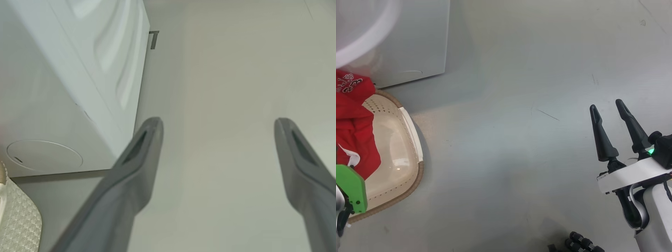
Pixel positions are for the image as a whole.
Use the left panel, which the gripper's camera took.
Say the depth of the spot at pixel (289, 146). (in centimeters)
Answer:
8.7 centimeters
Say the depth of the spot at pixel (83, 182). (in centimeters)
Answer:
52.2 centimeters
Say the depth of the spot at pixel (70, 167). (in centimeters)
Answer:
49.1 centimeters
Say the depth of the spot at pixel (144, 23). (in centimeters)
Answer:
68.7 centimeters
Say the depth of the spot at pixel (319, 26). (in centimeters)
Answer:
66.3 centimeters
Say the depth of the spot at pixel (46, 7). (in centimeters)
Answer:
29.4 centimeters
